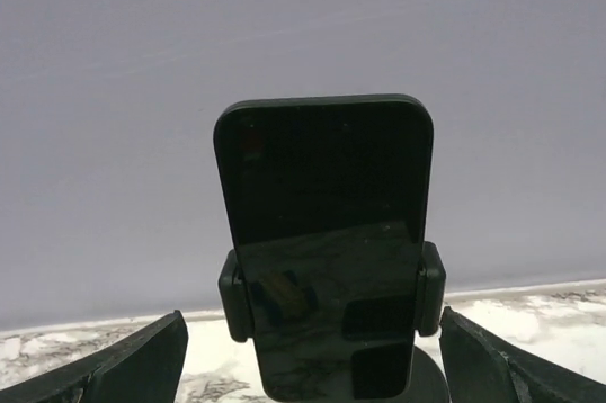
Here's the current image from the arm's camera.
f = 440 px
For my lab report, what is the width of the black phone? It measures about 7.0 cm.
